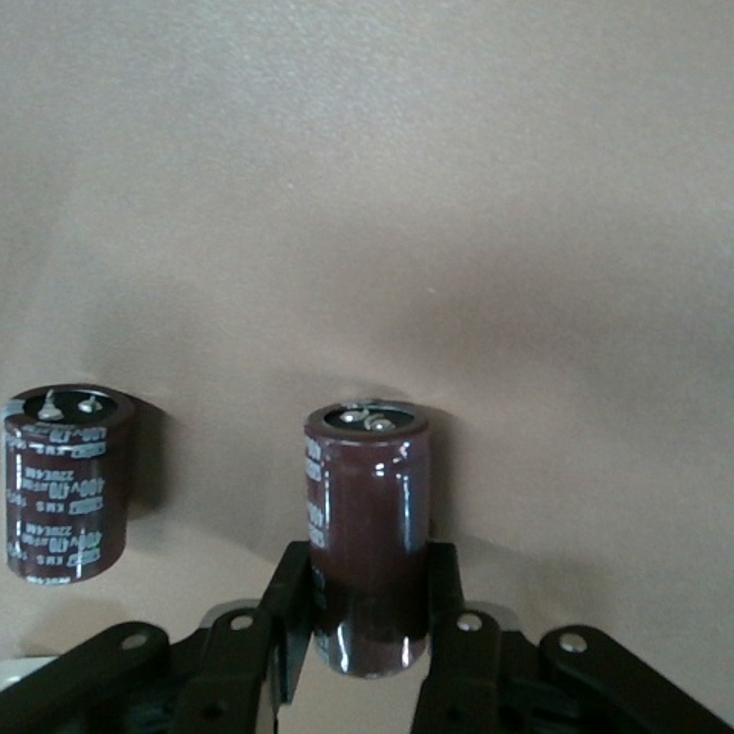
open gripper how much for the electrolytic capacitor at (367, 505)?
0.028 metres

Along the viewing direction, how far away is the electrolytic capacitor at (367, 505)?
0.132 metres

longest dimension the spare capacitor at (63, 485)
0.053 metres

